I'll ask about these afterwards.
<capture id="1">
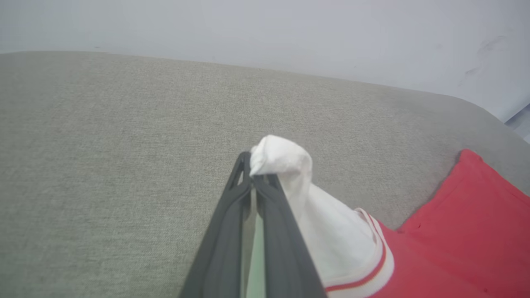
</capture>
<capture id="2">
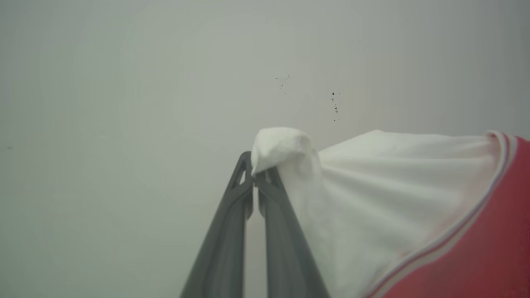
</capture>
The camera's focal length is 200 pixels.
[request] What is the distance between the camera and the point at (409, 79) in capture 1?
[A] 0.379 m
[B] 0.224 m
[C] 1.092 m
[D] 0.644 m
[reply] [D] 0.644 m
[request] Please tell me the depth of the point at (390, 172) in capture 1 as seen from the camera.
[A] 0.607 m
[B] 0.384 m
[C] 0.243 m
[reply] [C] 0.243 m
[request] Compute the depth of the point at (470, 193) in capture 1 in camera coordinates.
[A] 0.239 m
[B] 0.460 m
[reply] [A] 0.239 m
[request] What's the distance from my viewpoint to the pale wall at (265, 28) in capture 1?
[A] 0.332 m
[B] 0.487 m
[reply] [B] 0.487 m
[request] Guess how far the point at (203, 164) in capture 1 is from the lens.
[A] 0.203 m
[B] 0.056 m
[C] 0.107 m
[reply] [A] 0.203 m
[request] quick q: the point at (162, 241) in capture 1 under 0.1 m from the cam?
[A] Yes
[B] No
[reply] [B] No
